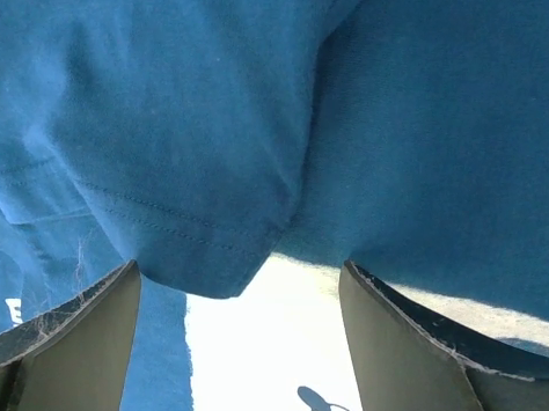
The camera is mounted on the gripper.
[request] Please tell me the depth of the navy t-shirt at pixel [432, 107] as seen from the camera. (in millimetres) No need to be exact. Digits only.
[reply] 121
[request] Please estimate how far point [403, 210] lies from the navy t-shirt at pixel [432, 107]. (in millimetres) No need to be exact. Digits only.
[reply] 31
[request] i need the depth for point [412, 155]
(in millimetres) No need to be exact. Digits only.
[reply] 128
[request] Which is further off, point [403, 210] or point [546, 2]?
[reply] point [403, 210]
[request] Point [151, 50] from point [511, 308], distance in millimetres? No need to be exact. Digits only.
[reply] 134
